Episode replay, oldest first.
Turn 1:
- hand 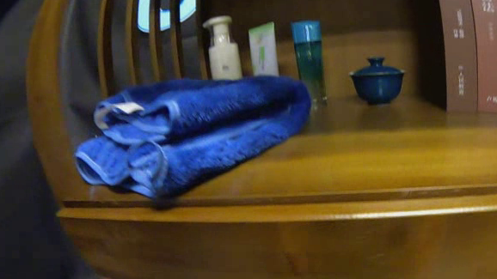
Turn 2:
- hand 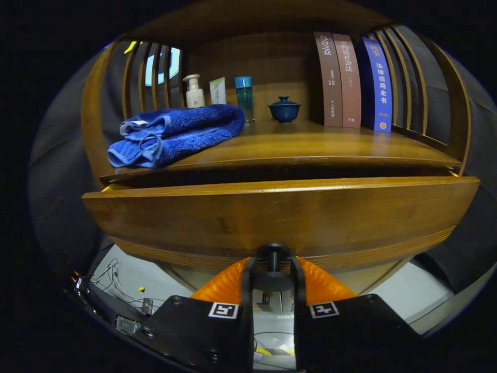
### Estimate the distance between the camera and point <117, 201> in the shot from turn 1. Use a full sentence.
Relative to the camera, point <117, 201> in the shot from turn 1 sits at a depth of 18.4 centimeters.

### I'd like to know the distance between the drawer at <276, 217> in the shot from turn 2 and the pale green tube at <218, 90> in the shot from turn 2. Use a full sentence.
The distance separating the drawer at <276, 217> in the shot from turn 2 and the pale green tube at <218, 90> in the shot from turn 2 is roughly 36.1 centimeters.

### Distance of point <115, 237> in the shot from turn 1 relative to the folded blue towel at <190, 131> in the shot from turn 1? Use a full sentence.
As the crow flies, the folded blue towel at <190, 131> in the shot from turn 1 to point <115, 237> in the shot from turn 1 is 9.8 centimeters.

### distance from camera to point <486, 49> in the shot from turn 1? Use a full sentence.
The estimated depth of point <486, 49> in the shot from turn 1 from the camera is 20.3 centimeters.

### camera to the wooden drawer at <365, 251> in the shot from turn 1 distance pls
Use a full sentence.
The distance from the camera to the wooden drawer at <365, 251> in the shot from turn 1 comes out to 10.6 centimeters.

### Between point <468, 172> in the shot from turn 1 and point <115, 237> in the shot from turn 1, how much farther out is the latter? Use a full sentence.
Along the optical axis, point <115, 237> in the shot from turn 1 is offset behind point <468, 172> in the shot from turn 1 by 6.9 centimeters.

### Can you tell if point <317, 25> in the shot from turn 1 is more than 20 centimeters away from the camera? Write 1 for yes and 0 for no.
1

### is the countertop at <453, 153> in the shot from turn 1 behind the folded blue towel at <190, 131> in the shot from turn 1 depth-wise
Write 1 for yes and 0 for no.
0

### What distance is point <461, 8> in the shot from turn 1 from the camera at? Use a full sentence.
Point <461, 8> in the shot from turn 1 lies at roughly 20.5 centimeters from the camera.

